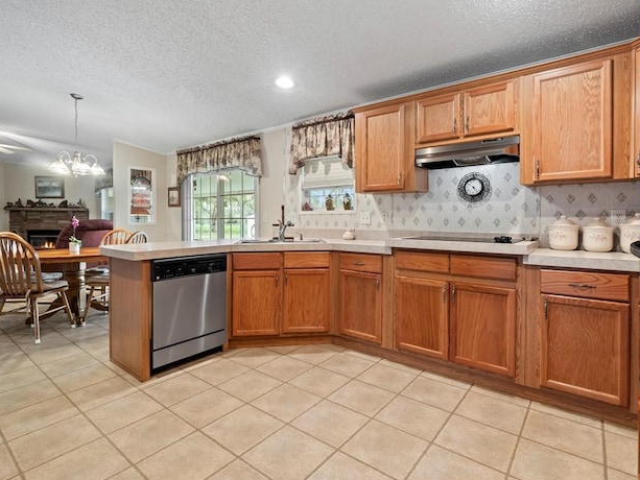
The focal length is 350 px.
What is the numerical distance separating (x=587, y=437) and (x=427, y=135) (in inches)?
84.1

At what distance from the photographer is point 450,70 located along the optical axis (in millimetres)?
2819

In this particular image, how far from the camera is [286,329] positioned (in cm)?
303

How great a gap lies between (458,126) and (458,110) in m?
0.12

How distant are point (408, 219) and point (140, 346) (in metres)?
2.42

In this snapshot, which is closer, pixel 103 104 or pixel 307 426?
pixel 307 426

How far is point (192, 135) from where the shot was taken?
494cm

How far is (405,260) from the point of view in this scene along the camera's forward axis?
8.66 feet

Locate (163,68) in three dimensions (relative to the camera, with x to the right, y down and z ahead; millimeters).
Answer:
(-1345, -1472, 3023)

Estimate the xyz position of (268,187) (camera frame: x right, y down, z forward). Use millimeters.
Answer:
(-642, -658, 4412)

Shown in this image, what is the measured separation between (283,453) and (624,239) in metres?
2.35

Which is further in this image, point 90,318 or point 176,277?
point 90,318

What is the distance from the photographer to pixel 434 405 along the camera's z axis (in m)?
2.10

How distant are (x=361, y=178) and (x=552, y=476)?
2375 mm

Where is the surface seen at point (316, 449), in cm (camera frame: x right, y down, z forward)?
(-2, 100, 167)

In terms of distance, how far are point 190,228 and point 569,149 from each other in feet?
16.6

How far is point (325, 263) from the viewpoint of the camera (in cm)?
306

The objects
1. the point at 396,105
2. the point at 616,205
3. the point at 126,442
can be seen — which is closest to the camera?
the point at 126,442

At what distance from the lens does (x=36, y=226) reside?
26.6ft

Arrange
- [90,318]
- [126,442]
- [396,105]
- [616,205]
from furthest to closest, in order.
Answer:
[90,318]
[396,105]
[616,205]
[126,442]

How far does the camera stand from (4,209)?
7.82 m

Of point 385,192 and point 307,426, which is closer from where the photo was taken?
point 307,426

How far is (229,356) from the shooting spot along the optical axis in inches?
111
